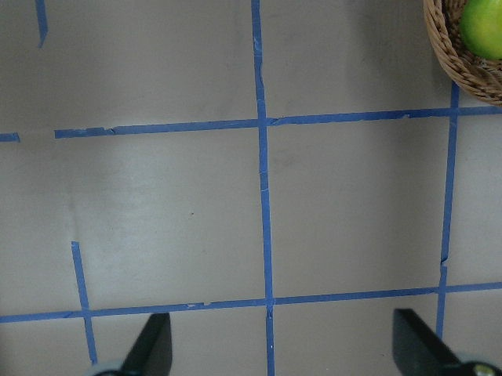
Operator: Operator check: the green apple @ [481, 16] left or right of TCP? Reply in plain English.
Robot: Right, that's it.
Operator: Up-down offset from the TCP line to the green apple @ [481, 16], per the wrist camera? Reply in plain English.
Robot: Target offset 204 millimeters up.
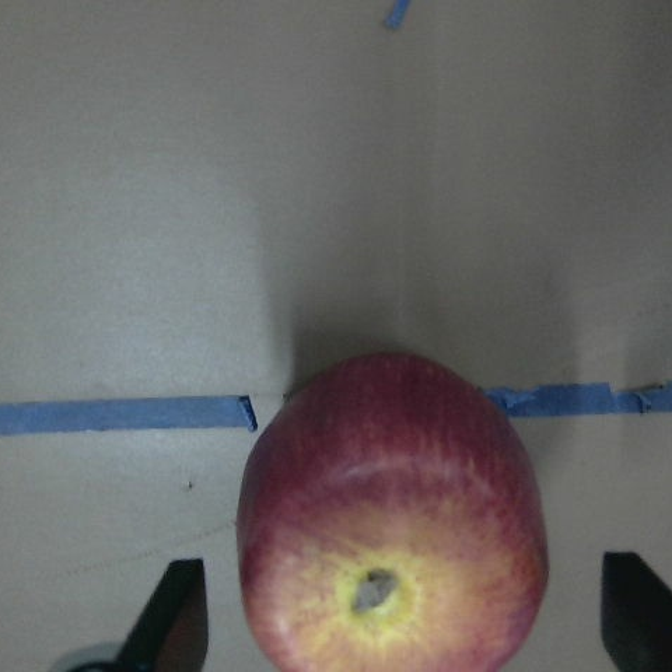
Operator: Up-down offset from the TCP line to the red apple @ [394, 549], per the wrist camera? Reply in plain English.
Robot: Target offset 19 millimeters up.
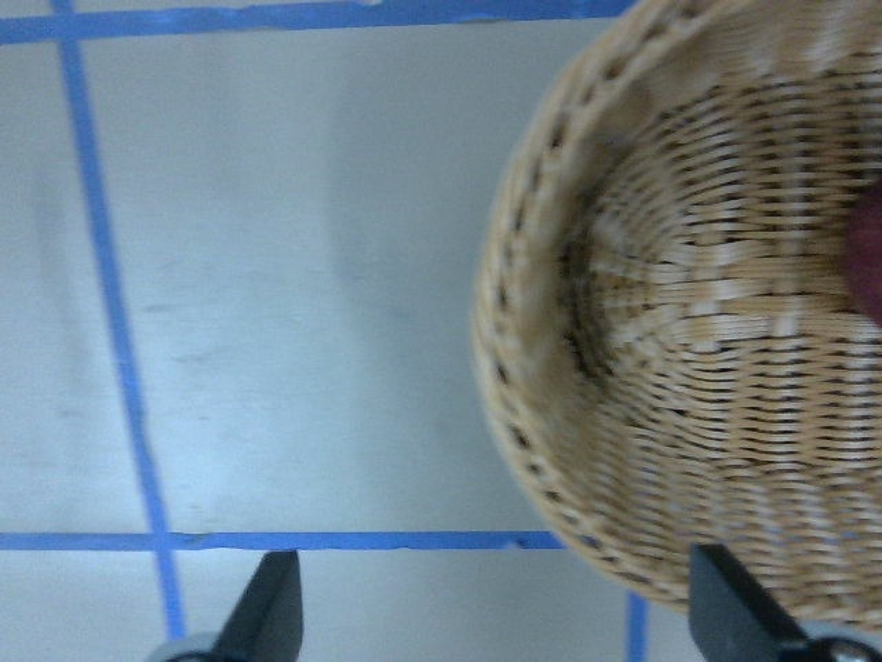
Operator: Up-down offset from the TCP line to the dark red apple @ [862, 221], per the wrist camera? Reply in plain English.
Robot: Target offset 90 millimeters up.
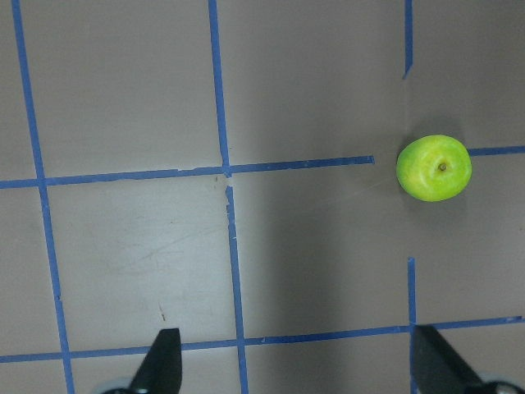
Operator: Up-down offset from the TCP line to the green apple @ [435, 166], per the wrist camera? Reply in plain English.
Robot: Target offset 63 millimeters up.
